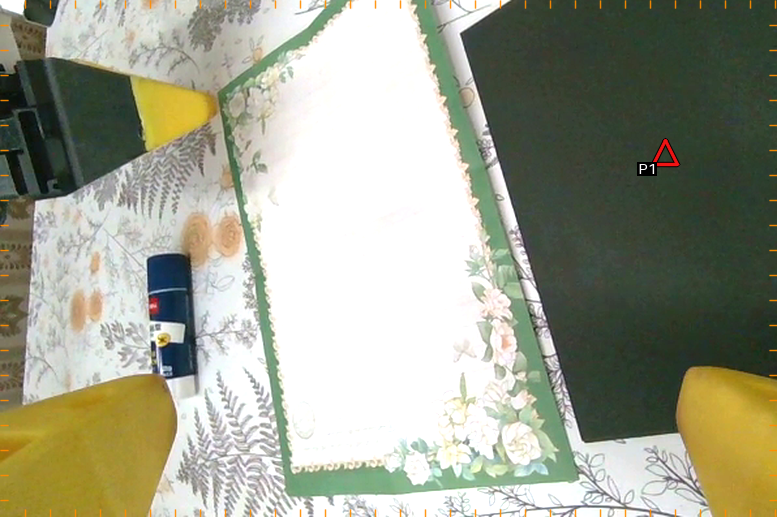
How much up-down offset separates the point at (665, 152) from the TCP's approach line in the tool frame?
1.4 cm up relative to the gripper axis.
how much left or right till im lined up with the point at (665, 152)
Close to 8.3 cm to the right.
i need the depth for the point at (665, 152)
Looks like 17.3 cm.
